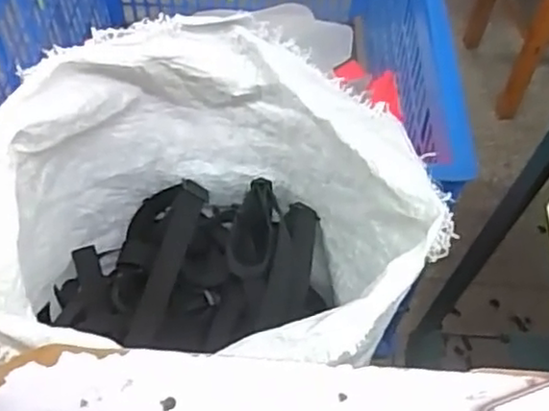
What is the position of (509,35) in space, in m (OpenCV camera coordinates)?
(0.601, -0.438, 1.712)

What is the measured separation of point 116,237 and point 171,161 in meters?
0.119

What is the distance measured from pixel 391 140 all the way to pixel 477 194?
87.6 centimetres

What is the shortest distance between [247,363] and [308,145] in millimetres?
273

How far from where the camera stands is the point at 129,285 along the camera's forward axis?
694 millimetres

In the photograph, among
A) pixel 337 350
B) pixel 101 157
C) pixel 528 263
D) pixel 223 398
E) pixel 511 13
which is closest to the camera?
pixel 223 398

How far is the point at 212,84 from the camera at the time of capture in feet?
2.028

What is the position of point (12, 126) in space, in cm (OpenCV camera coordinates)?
(-20.5, -6.2, 54.2)

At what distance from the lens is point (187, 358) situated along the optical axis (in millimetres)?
426

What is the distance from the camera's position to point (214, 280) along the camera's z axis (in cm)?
67.7

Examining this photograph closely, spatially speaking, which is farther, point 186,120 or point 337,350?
point 186,120

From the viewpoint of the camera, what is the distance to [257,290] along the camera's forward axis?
681mm

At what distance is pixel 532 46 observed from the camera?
1.374 meters

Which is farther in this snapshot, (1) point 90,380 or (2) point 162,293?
(2) point 162,293

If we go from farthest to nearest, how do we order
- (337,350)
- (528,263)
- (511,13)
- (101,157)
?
(511,13), (528,263), (101,157), (337,350)

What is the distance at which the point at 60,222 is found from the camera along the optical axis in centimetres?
66.9

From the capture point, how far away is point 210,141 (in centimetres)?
69.7

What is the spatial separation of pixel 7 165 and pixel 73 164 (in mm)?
124

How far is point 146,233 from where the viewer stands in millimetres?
702

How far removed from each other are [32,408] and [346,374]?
0.619 ft

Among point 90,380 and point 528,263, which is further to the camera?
point 528,263

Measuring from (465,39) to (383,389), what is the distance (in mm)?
1361

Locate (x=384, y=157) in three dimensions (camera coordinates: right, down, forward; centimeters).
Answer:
(8.9, -3.8, 54.4)
